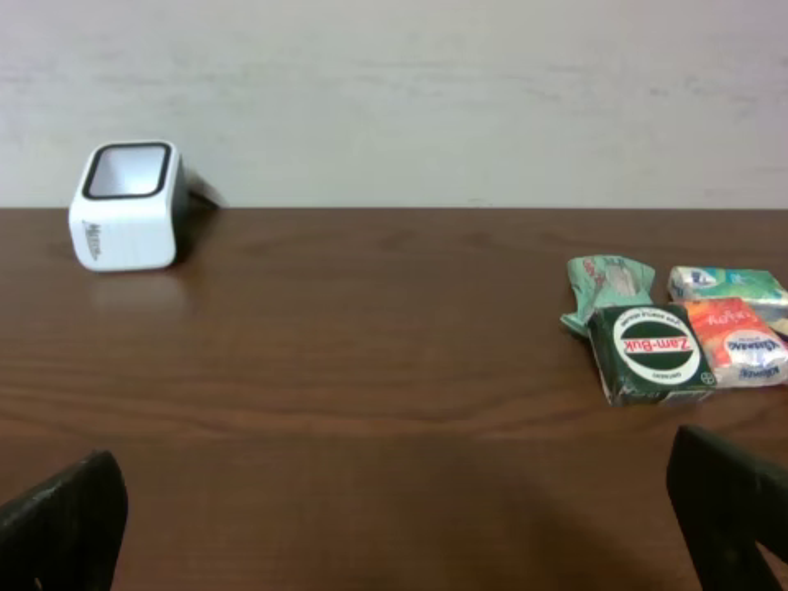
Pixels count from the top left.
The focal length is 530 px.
Input: Does a 10 cm opening suffice to grasp the dark green Zam-Buk pack across its width?
(A) Yes
(B) No
Output: A
Input: Which is nearer to us in this shot, the teal packet at [611, 279] or the dark green Zam-Buk pack?
(A) the dark green Zam-Buk pack
(B) the teal packet
Output: A
